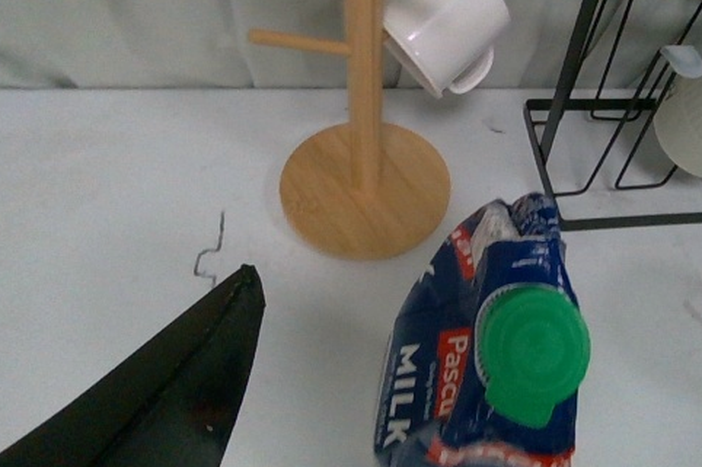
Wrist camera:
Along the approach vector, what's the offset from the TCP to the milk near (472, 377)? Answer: 2.9 cm
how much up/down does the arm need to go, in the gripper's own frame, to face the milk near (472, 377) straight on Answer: down 6.3 cm
